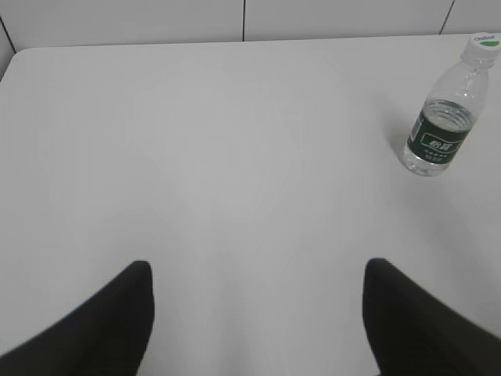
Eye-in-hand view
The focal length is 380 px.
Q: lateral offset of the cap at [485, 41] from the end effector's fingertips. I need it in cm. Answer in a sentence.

The arm's lateral step to align the jaws with the cap at [485, 41] is 23.9 cm to the right.

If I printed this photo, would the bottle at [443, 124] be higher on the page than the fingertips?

Yes.

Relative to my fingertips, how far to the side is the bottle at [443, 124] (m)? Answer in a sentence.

The lateral move that lines the hand up with the bottle at [443, 124] is 0.215 m to the right.

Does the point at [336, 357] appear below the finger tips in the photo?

Yes.

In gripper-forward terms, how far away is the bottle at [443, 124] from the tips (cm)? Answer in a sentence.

The approach-axis offset between the TCP and the bottle at [443, 124] is 33.6 cm.

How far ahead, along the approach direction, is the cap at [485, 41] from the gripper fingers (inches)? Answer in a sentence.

Projected onto the approach axis, the distance from the fingertips to the cap at [485, 41] comes to 12.9 in.

